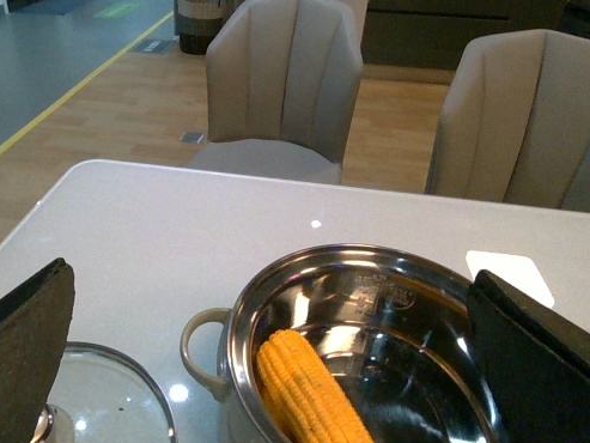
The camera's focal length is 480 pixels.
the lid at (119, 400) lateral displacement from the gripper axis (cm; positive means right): -11.1
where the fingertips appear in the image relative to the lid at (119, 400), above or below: above
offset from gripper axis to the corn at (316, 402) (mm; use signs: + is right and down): (57, 241)
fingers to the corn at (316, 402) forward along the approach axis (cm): 13.9
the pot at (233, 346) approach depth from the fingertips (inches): 6.7
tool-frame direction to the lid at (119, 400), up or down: down
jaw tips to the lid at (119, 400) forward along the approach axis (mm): 211
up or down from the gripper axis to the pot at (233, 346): down
